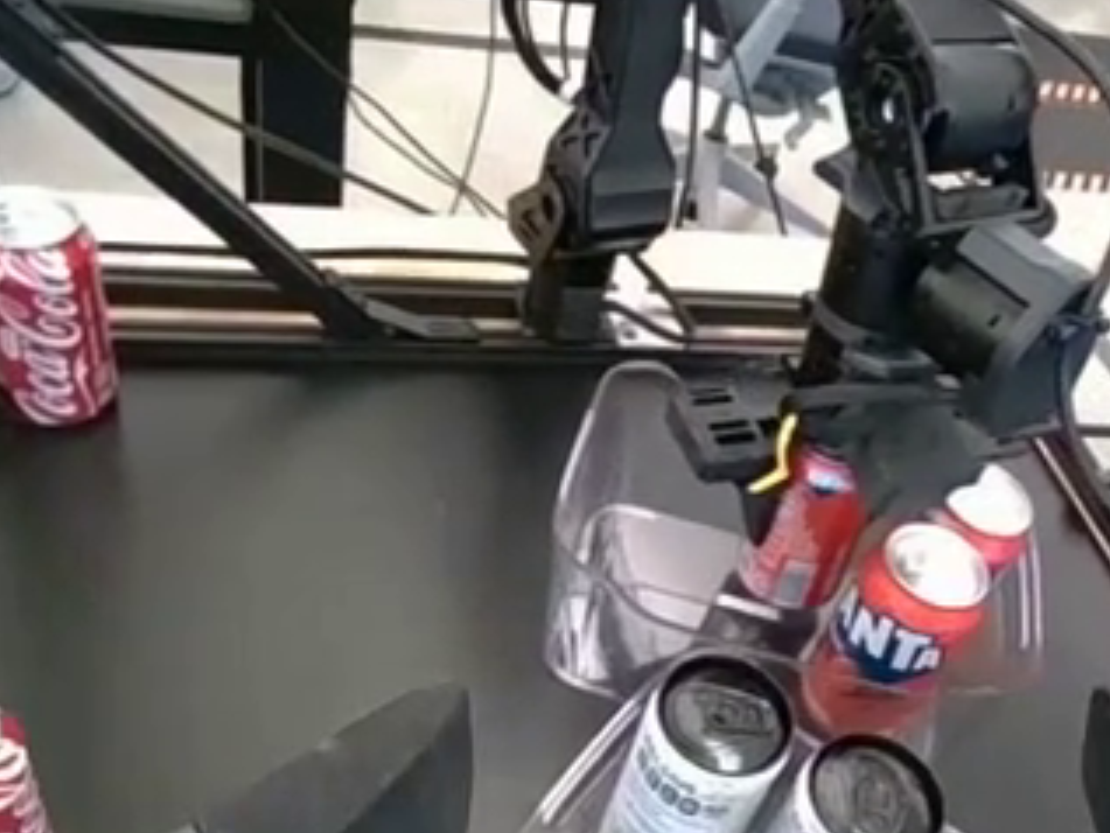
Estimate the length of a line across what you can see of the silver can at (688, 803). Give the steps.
Physical span ≈ 5.2 cm
Endpoints: (625, 772), (744, 832)
Apparent span = sqrt((744 - 625)^2 + (832 - 772)^2) = 133 px
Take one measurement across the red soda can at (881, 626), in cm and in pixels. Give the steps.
Physical span ≈ 6.2 cm
Endpoints: (838, 602), (944, 663)
Apparent span = sqrt((944 - 838)^2 + (663 - 602)^2) = 122 px
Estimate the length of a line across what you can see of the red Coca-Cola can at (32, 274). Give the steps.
Physical span ≈ 13.0 cm
Endpoints: (15, 188), (63, 425)
Apparent span = sqrt((63 - 15)^2 + (425 - 188)^2) = 242 px
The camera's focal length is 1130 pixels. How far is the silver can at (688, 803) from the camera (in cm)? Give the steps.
Distance from the camera = focal length * physical span / apparent span = 1130 * 5.2 / 133 = 44.2 cm
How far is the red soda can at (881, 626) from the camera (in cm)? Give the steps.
Distance from the camera = focal length * physical span / apparent span = 1130 * 6.2 / 122 = 57.4 cm
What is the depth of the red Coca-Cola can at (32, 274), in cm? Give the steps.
Distance from the camera = focal length * physical span / apparent span = 1130 * 13.0 / 242 = 60.7 cm
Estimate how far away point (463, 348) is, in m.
0.766
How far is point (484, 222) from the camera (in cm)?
86.8
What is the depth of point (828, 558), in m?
0.623
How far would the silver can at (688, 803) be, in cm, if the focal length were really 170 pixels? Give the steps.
Distance from the camera = focal length * physical span / apparent span = 170 * 5.2 / 133 = 6.6 cm
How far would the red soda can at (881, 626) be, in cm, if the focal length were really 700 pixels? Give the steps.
Distance from the camera = focal length * physical span / apparent span = 700 * 6.2 / 122 = 35.6 cm
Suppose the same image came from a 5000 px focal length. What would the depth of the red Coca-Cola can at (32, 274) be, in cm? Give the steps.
Distance from the camera = focal length * physical span / apparent span = 5000 * 13.0 / 242 = 268.6 cm
